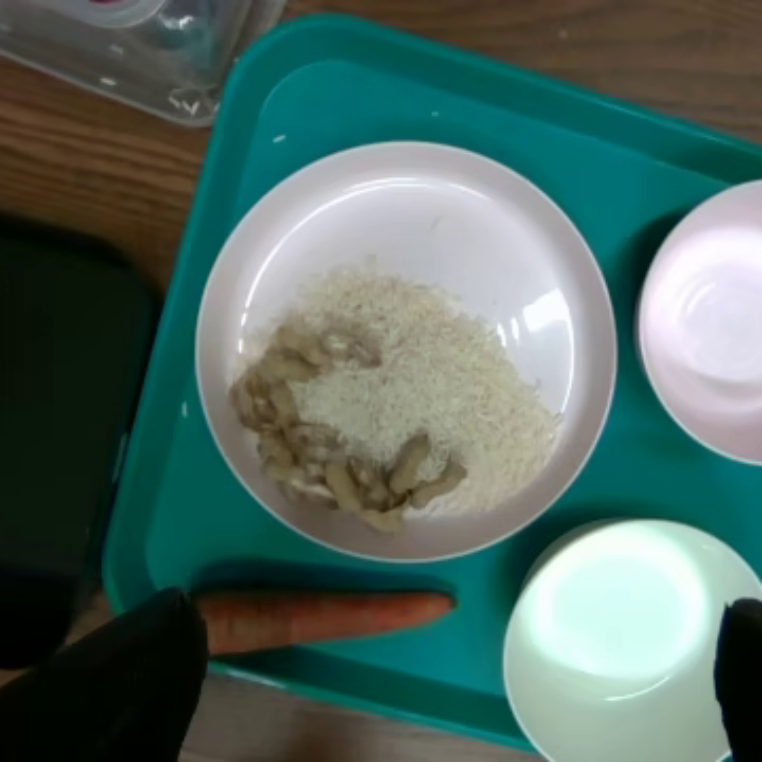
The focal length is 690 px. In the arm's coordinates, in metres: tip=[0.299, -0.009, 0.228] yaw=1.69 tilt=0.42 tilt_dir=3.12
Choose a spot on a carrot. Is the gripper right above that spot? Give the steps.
Carrot: at (257, 621)
Spot straight below the gripper: (430, 438)
Error right in the image: about -0.075 m
Error up in the image: about -0.081 m
Image right, in the arm's axes = (cos(yaw), sin(yaw)) = (cos(1.69), sin(1.69)) = (-0.119, 0.993)
Image up, in the arm's axes = (-sin(yaw), cos(yaw)) = (-0.993, -0.119)
Move = error right * image right + error up * image up = -0.075 * (-0.119, 0.993) + (-0.081) * (-0.993, -0.119) = (0.089, -0.065) m
New position = tip + move = (0.299, -0.009) + (0.089, -0.065) = (0.388, -0.074) m
Distance to move = sqrt(0.089^2 + (-0.065)^2) = 0.110 m
Lined up (within 0.02 m)? 0.110 >= 0.02, so no
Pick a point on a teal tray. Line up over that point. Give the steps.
Teal tray: at (341, 85)
Spot straight below the gripper: (430, 438)
Error right in the image: about -0.042 m
Error up in the image: about 0.160 m
Image right, in the arm's axes = (cos(yaw), sin(yaw)) = (cos(1.69), sin(1.69)) = (-0.119, 0.993)
Image up, in the arm's axes = (-sin(yaw), cos(yaw)) = (-0.993, -0.119)
Move = error right * image right + error up * image up = -0.042 * (-0.119, 0.993) + 0.160 * (-0.993, -0.119) = (-0.154, -0.061) m
New position = tip + move = (0.299, -0.009) + (-0.154, -0.061) = (0.145, -0.070) m
Distance to move = sqrt((-0.154)^2 + (-0.061)^2) = 0.166 m
Lined up already (within 0.02 m)? 0.166 >= 0.02, so no
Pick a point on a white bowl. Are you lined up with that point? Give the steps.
White bowl: at (411, 208)
Spot straight below the gripper: (430, 438)
Error right in the image: about -0.010 m
Error up in the image: about 0.104 m
Image right, in the arm's axes = (cos(yaw), sin(yaw)) = (cos(1.69), sin(1.69)) = (-0.119, 0.993)
Image up, in the arm's axes = (-sin(yaw), cos(yaw)) = (-0.993, -0.119)
Move = error right * image right + error up * image up = -0.010 * (-0.119, 0.993) + 0.104 * (-0.993, -0.119) = (-0.102, -0.022) m
New position = tip + move = (0.299, -0.009) + (-0.102, -0.022) = (0.197, -0.031) m
Distance to move = sqrt((-0.102)^2 + (-0.022)^2) = 0.104 m
Lined up (within 0.02 m)? 0.104 >= 0.02, so no
